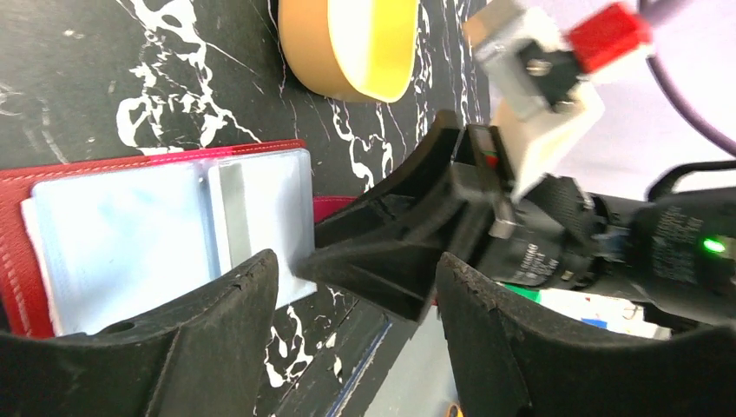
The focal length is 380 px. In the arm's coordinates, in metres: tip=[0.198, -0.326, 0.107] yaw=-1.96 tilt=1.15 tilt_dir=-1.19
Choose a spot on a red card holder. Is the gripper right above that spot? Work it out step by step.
Red card holder: at (22, 286)
Going straight down, the gripper lands at: (223, 230)
Error right in the image ≈ -0.079 m
Error up in the image ≈ -0.004 m
Image right, in the arm's axes = (cos(yaw), sin(yaw)) = (cos(-1.96), sin(-1.96)) = (-0.379, -0.925)
Image up, in the arm's axes = (-sin(yaw), cos(yaw)) = (0.925, -0.379)
Move = error right * image right + error up * image up = -0.079 * (-0.379, -0.925) + (-0.004) * (0.925, -0.379) = (0.026, 0.075) m
New position = tip + move = (0.198, -0.326) + (0.026, 0.075) = (0.224, -0.251) m
Length of the move = sqrt(0.026^2 + 0.075^2) = 0.079 m
Lined up (within 0.02 m)? 0.079 >= 0.02, so no
